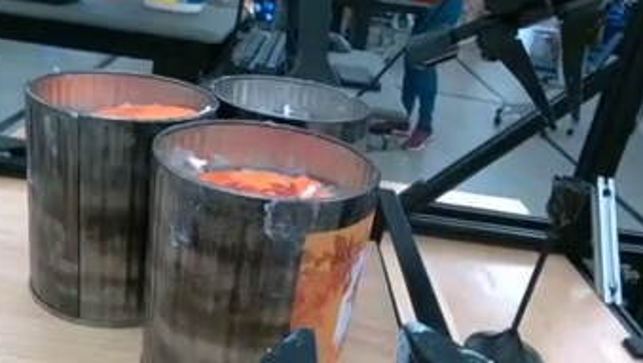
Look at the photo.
Give me the range from the camera to the point at 624,331.
615 mm
I'd like the distance from the camera to the point at 249,71.
1027 mm
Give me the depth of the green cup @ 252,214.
I don't see any green cup in this image.
At which pixel can you see any jars, and how far away, in mm?
251,272, 175 mm
